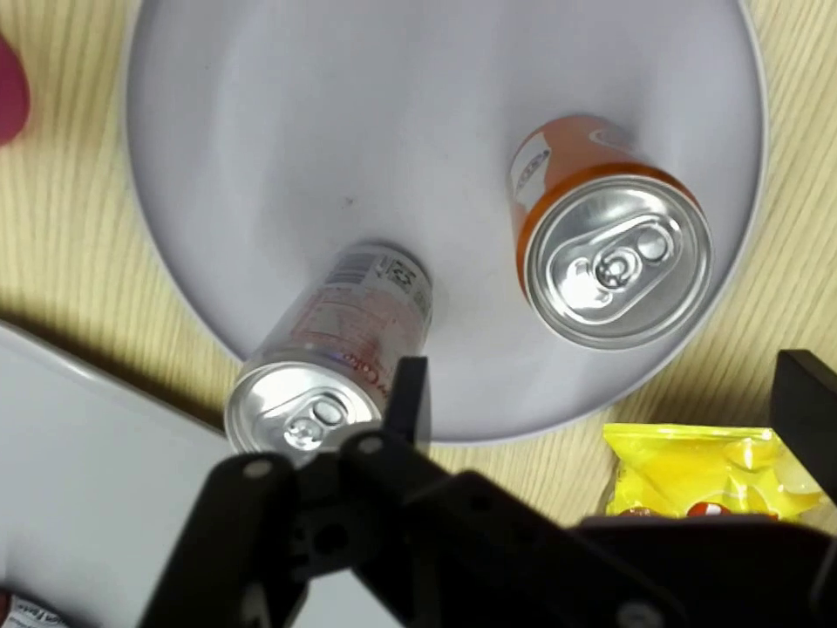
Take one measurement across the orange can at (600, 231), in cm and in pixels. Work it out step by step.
Physical size ~ 5.5 cm
Edge pixels: (516, 241), (705, 220)
Apparent size = sqrt((705 - 516)**2 + (241 - 220)**2) = 190 px
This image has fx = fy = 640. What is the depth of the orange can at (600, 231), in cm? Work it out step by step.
Depth = focal length * physical size / apparent size = 640 * 5.5 / 190 = 18.5 cm
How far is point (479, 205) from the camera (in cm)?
28.0
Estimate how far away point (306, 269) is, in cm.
29.6
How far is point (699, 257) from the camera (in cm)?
18.6
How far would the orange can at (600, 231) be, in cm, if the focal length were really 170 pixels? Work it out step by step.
Depth = focal length * physical size / apparent size = 170 * 5.5 / 190 = 4.9 cm
